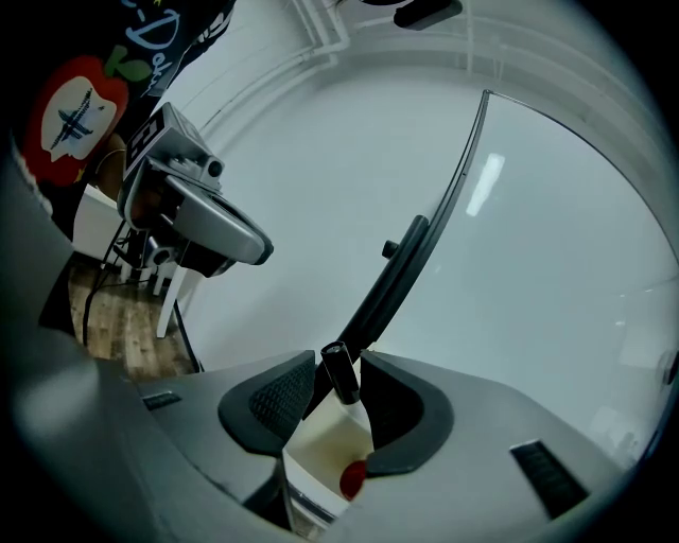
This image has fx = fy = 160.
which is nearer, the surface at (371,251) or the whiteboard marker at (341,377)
whiteboard marker at (341,377)
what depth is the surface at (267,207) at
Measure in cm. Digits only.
80.6
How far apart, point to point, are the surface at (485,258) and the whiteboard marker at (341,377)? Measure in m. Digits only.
0.235
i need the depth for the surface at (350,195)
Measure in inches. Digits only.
24.7
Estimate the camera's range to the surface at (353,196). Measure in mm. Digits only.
622
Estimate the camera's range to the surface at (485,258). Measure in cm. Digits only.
17.8
